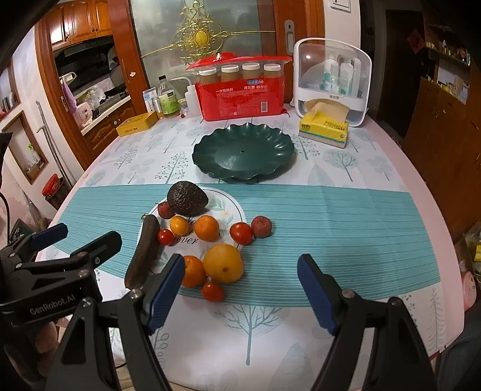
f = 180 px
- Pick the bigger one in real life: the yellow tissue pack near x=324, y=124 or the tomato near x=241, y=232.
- The yellow tissue pack.
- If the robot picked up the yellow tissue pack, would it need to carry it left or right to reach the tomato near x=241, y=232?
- Left.
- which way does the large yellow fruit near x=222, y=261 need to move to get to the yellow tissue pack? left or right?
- Right.
